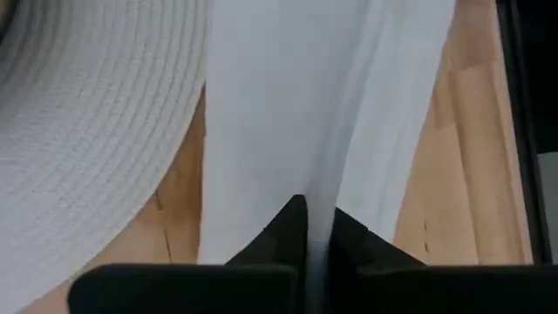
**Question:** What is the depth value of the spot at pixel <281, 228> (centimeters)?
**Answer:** 7.6cm

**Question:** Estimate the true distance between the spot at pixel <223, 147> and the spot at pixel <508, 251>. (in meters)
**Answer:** 0.238m

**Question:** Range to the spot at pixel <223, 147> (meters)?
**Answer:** 0.167m

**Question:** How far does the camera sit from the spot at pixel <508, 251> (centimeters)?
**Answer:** 22.4cm

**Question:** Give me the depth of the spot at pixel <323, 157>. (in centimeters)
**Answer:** 18.3cm

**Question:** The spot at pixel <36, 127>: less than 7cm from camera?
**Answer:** No

